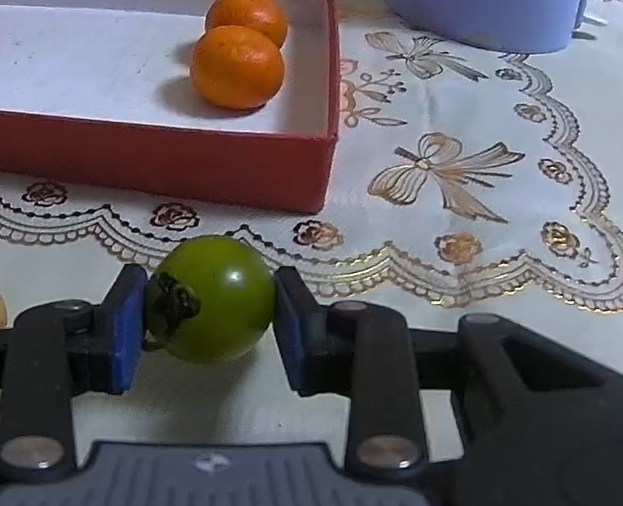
Depth comparison between the spot at pixel (615, 244) and the spot at pixel (32, 26): which is farther?
=> The spot at pixel (32, 26)
Depth comparison between the spot at pixel (252, 334) and the spot at pixel (170, 180): which is farther?
=> The spot at pixel (170, 180)
Depth comparison between the spot at pixel (473, 249) and the spot at pixel (440, 129): which is farther?
=> The spot at pixel (440, 129)
What is the distance between the camera and the spot at pixel (482, 34) in centimetres?
=> 38.0 cm
Distance of the spot at pixel (482, 34) relative to the spot at pixel (440, 129) in centimetres?
=> 13.3 cm
In the actual world, the spot at pixel (32, 26) is how far from the spot at pixel (170, 180) in centimetres?
=> 19.9 cm
